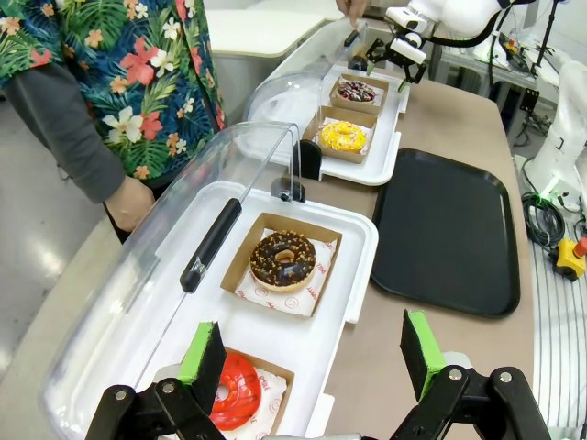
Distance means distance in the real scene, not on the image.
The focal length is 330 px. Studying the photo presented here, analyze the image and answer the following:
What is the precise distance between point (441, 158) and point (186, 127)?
1.742 ft

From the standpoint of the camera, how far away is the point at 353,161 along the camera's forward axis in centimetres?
63.1

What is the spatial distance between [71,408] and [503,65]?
1841mm

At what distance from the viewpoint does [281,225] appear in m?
0.514

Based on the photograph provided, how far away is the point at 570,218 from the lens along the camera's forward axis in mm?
712

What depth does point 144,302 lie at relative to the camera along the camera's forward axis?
437mm

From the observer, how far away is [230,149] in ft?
1.393

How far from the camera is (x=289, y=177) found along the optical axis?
20.64 inches

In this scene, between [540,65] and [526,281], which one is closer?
[526,281]

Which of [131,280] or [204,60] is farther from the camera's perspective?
[204,60]

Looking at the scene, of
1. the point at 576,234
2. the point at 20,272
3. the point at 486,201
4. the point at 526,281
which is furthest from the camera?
the point at 20,272

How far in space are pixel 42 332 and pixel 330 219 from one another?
4.865ft

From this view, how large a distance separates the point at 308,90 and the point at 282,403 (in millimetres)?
529

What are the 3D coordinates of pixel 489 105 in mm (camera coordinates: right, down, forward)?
(593, -360, 840)

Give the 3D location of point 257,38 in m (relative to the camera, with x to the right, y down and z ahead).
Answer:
(-0.148, -0.764, 1.215)

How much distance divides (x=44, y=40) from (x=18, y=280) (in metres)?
1.670

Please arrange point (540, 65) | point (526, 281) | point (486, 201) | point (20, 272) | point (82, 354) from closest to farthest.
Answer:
point (82, 354) → point (526, 281) → point (486, 201) → point (540, 65) → point (20, 272)

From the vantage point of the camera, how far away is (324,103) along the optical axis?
2.630ft

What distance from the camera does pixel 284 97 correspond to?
0.612 meters

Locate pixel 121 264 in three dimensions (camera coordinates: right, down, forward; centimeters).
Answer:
(-19.0, 4.4, 33.3)

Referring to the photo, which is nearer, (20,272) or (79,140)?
(79,140)

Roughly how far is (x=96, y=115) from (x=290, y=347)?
48.2 centimetres

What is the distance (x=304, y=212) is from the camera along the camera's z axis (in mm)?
535
